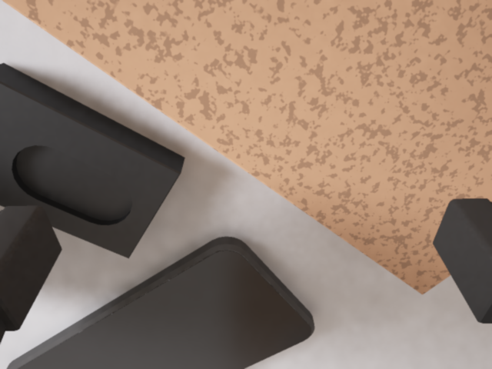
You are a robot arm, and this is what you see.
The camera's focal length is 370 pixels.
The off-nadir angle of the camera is 30 degrees.
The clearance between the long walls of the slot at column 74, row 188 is 23 millimeters.
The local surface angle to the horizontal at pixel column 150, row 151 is 90 degrees.
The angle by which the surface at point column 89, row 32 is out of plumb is 90 degrees.
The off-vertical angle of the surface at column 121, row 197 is 90 degrees.
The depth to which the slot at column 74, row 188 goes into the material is 3 millimeters.
